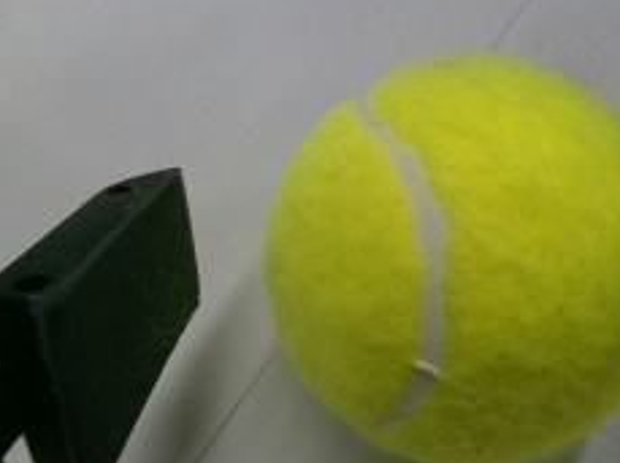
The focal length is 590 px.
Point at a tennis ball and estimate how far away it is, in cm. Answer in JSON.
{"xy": [475, 272], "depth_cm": 7.0}
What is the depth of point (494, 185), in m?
0.071
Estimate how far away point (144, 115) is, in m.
0.140
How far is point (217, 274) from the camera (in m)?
0.126
